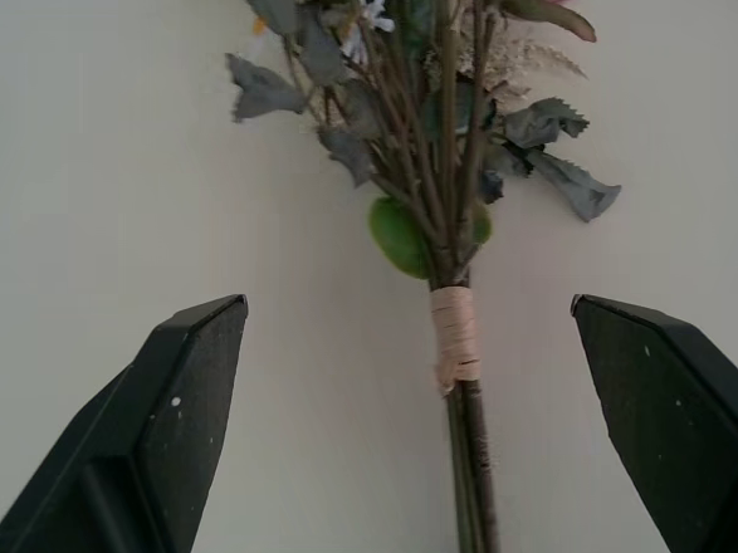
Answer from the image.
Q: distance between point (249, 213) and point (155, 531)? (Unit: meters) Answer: Roughly 0.147 meters
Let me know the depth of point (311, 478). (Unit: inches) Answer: Roughly 6.6 inches
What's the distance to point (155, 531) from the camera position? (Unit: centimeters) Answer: Roughly 6.2 centimeters
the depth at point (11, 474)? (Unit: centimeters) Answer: Roughly 16.9 centimeters
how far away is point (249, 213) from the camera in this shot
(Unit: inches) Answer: Roughly 7.7 inches
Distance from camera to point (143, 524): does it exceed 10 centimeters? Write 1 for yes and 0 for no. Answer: 0
